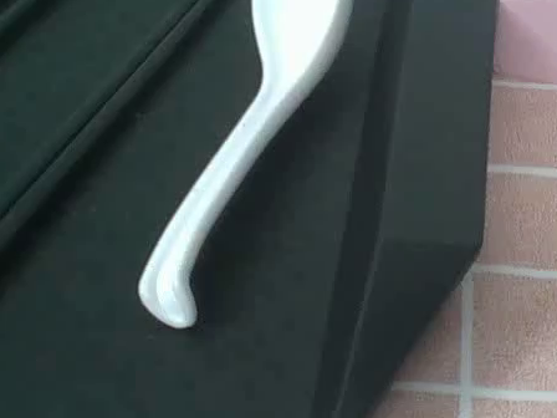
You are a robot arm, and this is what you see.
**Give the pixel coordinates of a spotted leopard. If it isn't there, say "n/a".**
n/a

**How far away from the viewer does pixel (x=384, y=283) sit?**
Depth: 10.7 inches.

**please estimate depth for the outer spoon at (x=276, y=75)
If it isn't there, say "n/a".**
The outer spoon at (x=276, y=75) sits about 13.6 inches away.

